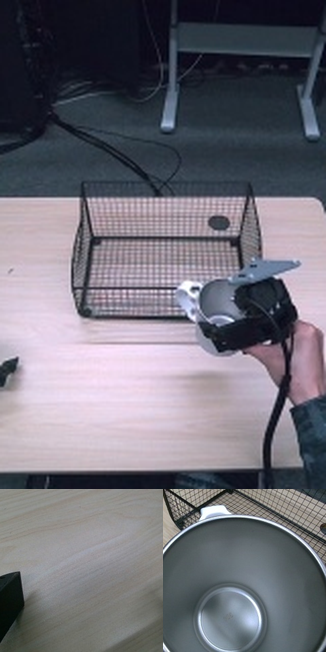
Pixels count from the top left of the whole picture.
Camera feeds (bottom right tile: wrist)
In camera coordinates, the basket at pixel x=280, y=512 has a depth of 397 mm.
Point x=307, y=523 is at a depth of 390 mm.
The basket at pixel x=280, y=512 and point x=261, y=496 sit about 76 mm from each other.
